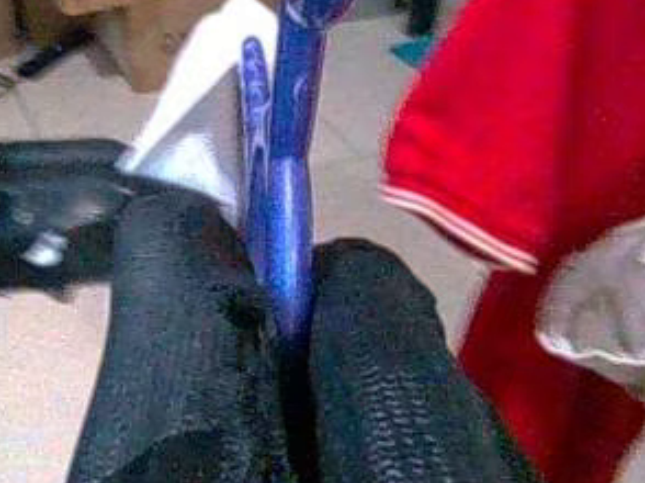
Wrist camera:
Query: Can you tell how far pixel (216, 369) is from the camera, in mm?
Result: 65
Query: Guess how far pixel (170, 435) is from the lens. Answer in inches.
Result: 2.3
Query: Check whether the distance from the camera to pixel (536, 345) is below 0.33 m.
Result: No.
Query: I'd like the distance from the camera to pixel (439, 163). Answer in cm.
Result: 54.0
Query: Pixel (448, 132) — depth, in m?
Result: 0.532
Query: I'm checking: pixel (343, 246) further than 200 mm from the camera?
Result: No.
